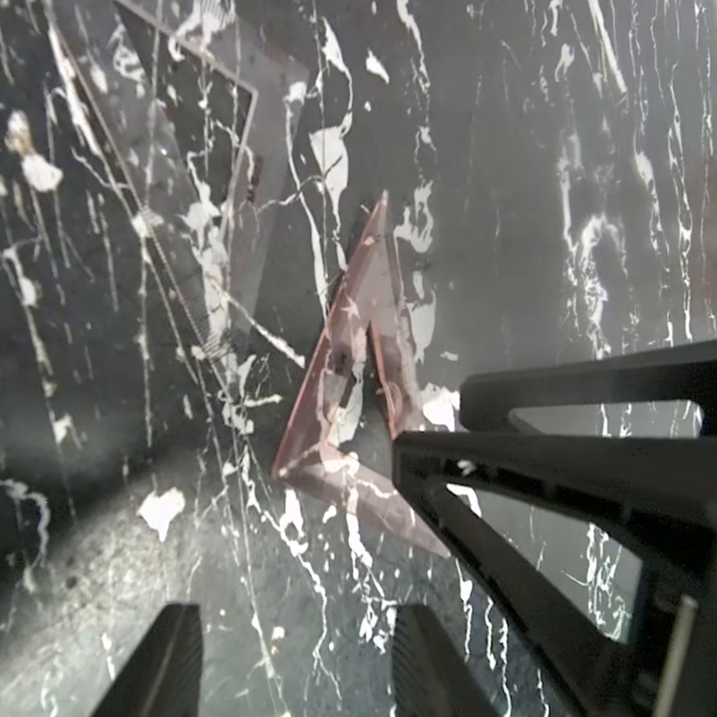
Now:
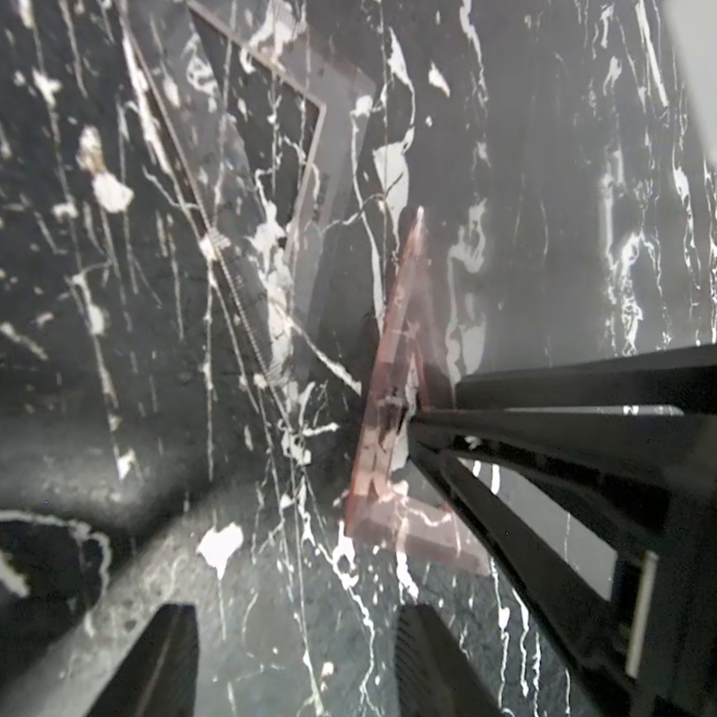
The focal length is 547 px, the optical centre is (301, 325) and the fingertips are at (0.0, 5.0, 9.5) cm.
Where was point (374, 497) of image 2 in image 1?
[320, 467]
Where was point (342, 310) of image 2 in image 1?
[282, 287]
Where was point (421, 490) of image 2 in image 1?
[372, 463]
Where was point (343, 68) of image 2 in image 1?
[275, 56]
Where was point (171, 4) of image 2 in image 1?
out of view
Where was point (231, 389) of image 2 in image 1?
[168, 360]
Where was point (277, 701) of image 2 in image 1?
[226, 663]
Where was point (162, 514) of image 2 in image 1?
[101, 477]
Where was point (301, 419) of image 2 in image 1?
[241, 390]
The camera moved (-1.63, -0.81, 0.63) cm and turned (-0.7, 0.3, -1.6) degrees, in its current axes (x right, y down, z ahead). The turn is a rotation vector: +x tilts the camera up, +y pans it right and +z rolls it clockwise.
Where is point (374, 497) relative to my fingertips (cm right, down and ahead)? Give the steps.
In image 1: (320, 467)
Lens distortion: small
Without the rotation = (320, 467) rotated by (0.7, -0.3, 1.6) degrees = (313, 460)
Disparity in x = 313 - 374 = -61 px
Pixels from centre = 313 - 301 = 12 px
Depth = (focal length × move right - pixels from centre × move ahead) / disparity = (547 × (-1.63) - 12 × 0.63) / (-61) = (-891.61 - 7.56) / (-61) = -899.17 / (-61) = 14.7 cm
Right of the camera ≈ 2.0 cm
Down from the camera ≈ 4.4 cm
From the fingertips = (right, down, depth) - fingertips = (2.0, 4.4, 14.7) - (0.0, 5.0, 9.5) = (2.0, -0.6, 5.2) cm
Between the fingers? no
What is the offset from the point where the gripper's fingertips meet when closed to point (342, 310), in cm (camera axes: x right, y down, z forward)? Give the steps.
In image 1: (282, 287)
Lens distortion: small
Without the rotation = (282, 287) rotated by (0.7, -0.3, 1.6) degrees = (280, 280)
Disparity in x = 280 - 342 = -62 px
Pixels from centre = 280 - 301 = -21 px
Depth = (focal length × move right - pixels from centre × move ahead) / disparity = (547 × (-1.63) - (-21) × 0.63) / (-62) = (-891.61 - (-13.23)) / (-62) = -878.38 / (-62) = 14.2 cm
Right of the camera = (x - centre x) × depth / focal length = (342 - 301) × 14.2 / 547 = 1.1 cm
Down from the camera = (y - centre y) × depth / focal length = (310 - 325) × 14.2 / 547 = -0.4 cm
From the fingertips = (right, down, depth) - fingertips = (1.1, -0.4, 14.2) - (0.0, 5.0, 9.5) = (1.1, -5.4, 4.7) cm
Between the fingers? no
